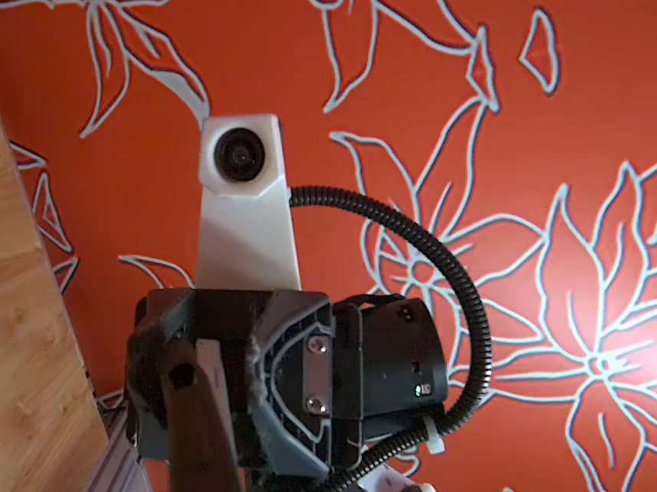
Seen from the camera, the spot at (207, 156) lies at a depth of 22.0 cm.
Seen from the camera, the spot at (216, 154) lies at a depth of 22.0 cm.
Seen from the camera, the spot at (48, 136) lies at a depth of 64.0 cm.
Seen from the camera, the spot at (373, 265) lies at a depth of 71.8 cm.
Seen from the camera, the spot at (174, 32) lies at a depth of 63.9 cm.
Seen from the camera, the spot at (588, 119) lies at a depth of 71.0 cm.
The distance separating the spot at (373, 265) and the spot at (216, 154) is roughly 51.1 cm.
